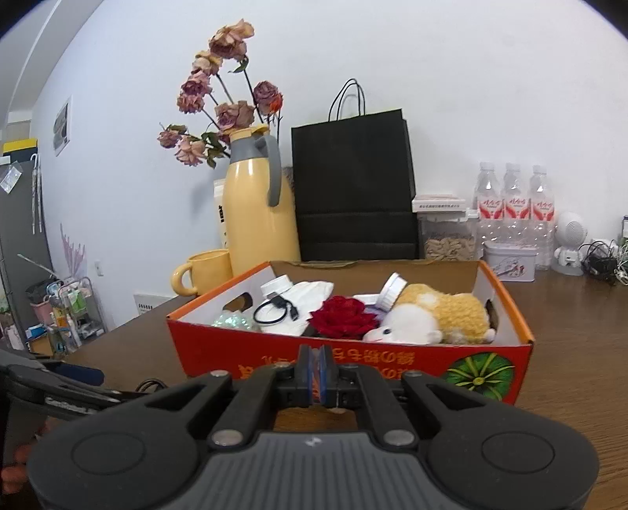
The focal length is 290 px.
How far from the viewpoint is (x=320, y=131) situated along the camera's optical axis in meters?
0.560

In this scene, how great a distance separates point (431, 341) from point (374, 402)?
16.0 centimetres

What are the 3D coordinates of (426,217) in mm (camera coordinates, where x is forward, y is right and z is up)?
(502, 205, 120)

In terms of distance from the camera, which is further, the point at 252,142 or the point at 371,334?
the point at 252,142

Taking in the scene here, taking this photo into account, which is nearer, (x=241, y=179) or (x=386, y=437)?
(x=386, y=437)

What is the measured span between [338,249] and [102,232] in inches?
52.02

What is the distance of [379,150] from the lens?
0.513m

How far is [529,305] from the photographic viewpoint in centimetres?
35.8

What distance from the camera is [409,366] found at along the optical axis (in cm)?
19.1

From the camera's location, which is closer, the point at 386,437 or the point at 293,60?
the point at 386,437

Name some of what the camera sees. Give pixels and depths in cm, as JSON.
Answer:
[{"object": "tin", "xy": [510, 265], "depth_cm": 45.1}, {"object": "black paper bag", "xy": [353, 184], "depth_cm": 56.2}, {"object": "seed jar", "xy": [448, 239], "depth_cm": 49.8}]

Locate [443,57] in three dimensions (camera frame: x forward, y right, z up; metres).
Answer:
(0.471, 0.294, 0.516)

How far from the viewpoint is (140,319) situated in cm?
47.5

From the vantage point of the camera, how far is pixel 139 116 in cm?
88.3

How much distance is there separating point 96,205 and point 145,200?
0.509 m

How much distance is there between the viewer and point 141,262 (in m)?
1.120

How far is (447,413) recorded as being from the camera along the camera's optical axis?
0.062 metres

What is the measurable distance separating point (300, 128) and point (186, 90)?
0.268 metres
